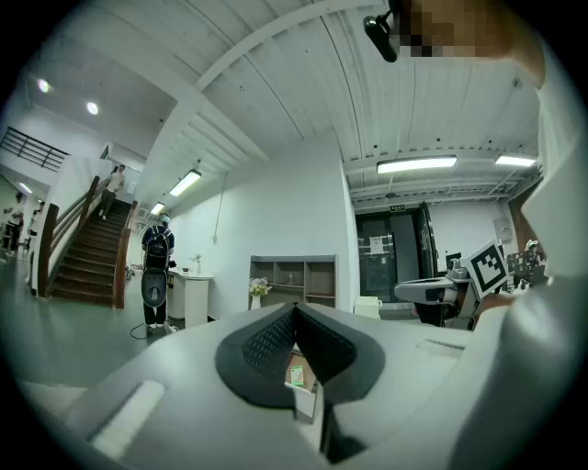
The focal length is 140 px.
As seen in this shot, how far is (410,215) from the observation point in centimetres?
302.0

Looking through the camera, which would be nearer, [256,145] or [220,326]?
[220,326]

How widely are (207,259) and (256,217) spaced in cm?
119.2

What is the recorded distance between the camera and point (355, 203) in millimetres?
3238

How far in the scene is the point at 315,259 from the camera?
1136 mm

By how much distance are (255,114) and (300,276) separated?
1.86 m

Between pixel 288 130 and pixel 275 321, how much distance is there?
2.01 meters

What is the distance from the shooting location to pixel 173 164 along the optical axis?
6.292 ft

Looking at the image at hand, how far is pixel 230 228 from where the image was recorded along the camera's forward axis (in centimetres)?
189.4

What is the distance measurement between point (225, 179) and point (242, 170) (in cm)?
44.2

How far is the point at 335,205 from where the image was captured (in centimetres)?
123.6

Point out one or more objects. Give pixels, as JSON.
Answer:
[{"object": "drawer", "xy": [305, 399]}]

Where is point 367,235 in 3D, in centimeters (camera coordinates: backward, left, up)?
(-337.7, -195.0, 1.1)

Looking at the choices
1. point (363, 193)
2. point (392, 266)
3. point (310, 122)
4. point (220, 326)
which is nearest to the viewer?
point (220, 326)

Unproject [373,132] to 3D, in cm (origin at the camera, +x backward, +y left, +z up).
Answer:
(-141.5, -104.4, 134.9)

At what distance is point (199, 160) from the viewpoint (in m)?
1.93

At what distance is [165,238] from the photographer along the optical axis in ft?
4.32

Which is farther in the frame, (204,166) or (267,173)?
(204,166)
